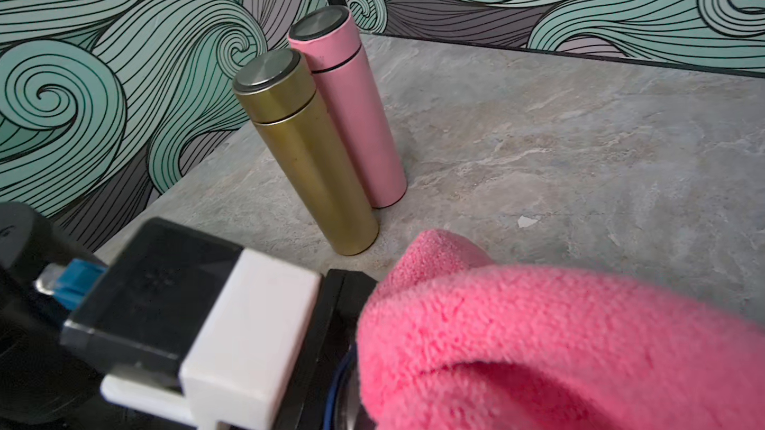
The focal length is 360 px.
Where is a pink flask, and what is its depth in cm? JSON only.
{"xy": [322, 34], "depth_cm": 31.2}
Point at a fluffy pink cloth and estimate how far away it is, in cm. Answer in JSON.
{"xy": [488, 398], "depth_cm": 5.7}
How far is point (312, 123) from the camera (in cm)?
31.4
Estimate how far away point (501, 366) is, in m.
0.06
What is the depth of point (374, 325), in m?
0.07
